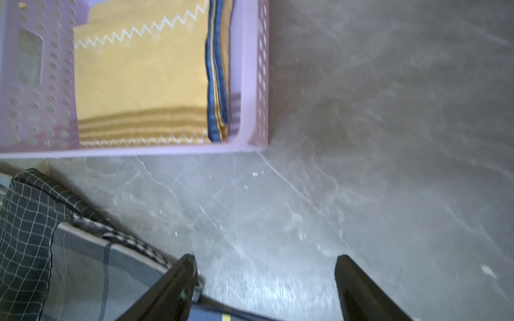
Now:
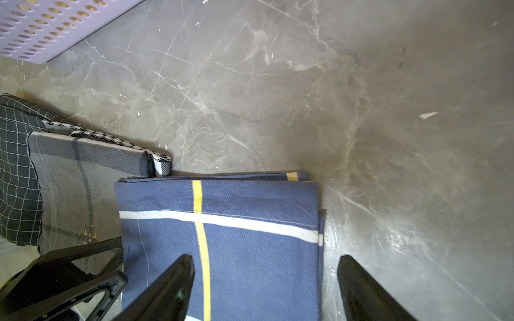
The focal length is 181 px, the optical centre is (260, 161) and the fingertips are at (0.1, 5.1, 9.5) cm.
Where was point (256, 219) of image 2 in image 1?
out of view
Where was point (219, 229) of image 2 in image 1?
out of view
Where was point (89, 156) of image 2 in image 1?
[119, 264]
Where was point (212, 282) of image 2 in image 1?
out of view
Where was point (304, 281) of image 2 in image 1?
out of view
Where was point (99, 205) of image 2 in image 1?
[114, 307]
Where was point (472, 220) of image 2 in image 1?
out of view
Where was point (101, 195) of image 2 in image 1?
[119, 299]
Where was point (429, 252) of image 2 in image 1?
out of view
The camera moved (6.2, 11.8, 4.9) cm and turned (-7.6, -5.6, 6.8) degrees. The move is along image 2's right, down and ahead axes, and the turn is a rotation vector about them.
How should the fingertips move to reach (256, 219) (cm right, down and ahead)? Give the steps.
Same point in image 1: out of view, so can't triangulate
Estimated depth ≈ 15.2 cm
Right of the camera ≈ -0.3 cm
Down from the camera ≈ 4.6 cm
Offset = (right, down, depth) - fingertips = (-0.3, 4.6, 15.2) - (0.1, 5.1, 9.5) = (-0.4, -0.5, 5.7) cm
Between the fingers? no
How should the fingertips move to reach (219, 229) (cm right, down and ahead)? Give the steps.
Same point in image 1: out of view, so can't triangulate
Estimated depth ≈ 16.8 cm
Right of the camera ≈ -3.8 cm
Down from the camera ≈ 6.0 cm
Offset = (right, down, depth) - fingertips = (-3.8, 6.0, 16.8) - (0.1, 5.1, 9.5) = (-3.9, 0.9, 7.3) cm
Between the fingers? no
